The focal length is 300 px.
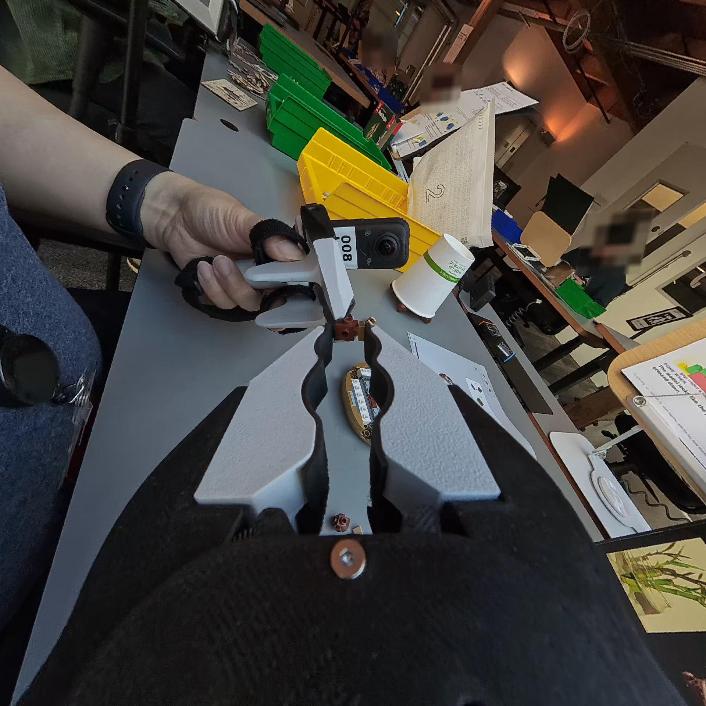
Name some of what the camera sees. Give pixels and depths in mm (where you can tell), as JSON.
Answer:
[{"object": "grey table", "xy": [183, 382], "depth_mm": 228}, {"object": "small brown brick", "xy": [345, 329], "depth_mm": 145}, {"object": "upturned paper cup", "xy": [431, 278], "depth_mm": 454}, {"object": "instruction sheet", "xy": [458, 378]}, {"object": "oval tan build", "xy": [359, 401], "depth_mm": 294}]

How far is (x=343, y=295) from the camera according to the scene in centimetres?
15.6

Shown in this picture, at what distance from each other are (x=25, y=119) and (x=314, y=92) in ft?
4.772

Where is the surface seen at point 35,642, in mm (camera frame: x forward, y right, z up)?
(126, -135, -124)

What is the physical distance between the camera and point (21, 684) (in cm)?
11.9

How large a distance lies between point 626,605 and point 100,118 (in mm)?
1386

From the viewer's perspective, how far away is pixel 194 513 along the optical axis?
0.199 ft

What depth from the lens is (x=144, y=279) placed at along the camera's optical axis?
0.871 feet

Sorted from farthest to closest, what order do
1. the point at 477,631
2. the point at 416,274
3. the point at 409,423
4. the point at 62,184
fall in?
the point at 416,274
the point at 62,184
the point at 409,423
the point at 477,631

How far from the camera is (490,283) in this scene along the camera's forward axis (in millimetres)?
707

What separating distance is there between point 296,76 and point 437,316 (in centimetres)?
133.7

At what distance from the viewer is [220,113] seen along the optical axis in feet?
2.002

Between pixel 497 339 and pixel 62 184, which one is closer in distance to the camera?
pixel 62 184

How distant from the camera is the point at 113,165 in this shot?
0.224 m

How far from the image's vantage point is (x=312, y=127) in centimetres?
65.0

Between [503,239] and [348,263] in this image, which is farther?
[503,239]

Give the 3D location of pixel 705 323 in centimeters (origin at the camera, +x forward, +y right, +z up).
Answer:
(41.4, 49.2, 4.2)

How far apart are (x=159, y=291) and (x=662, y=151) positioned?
19.350ft
